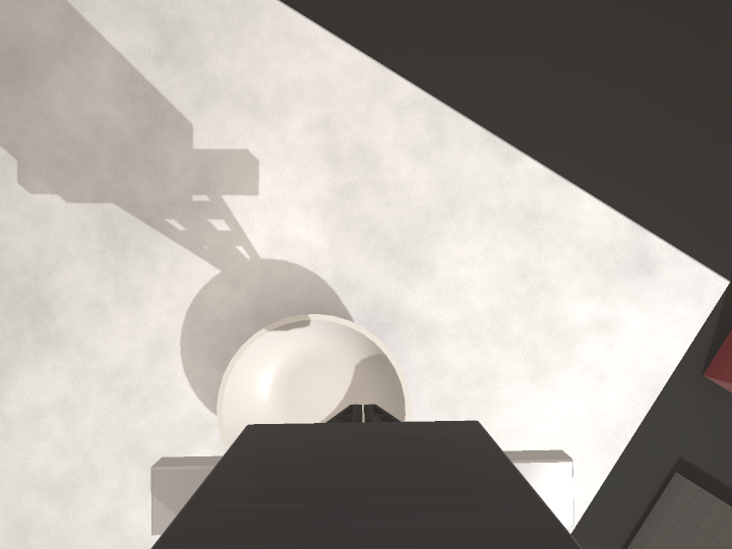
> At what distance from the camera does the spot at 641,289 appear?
20.2 cm.
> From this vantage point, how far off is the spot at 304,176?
20.2 cm.
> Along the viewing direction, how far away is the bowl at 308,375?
19.9 cm.
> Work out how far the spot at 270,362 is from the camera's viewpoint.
19.4 cm.
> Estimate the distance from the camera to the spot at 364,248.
20.3 cm.
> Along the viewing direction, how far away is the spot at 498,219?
20.2 cm.
